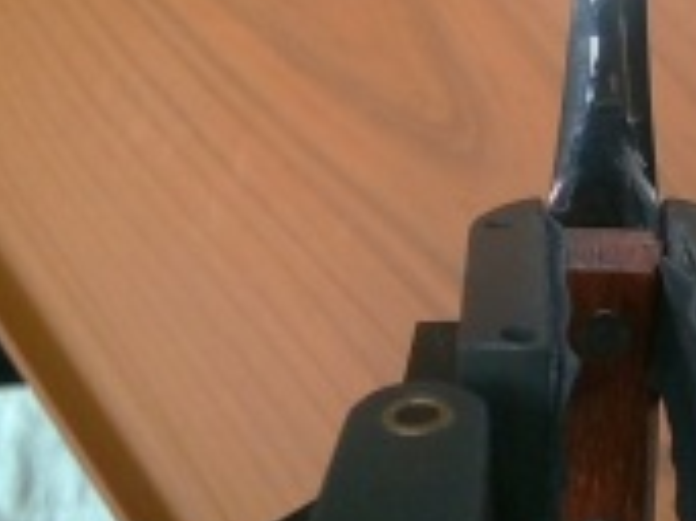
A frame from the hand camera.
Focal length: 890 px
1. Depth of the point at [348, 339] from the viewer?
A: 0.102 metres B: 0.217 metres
B
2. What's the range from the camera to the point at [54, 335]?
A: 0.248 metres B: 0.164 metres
A
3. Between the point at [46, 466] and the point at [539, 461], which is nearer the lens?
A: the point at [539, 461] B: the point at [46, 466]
A
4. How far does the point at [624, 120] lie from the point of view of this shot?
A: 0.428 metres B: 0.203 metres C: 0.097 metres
C
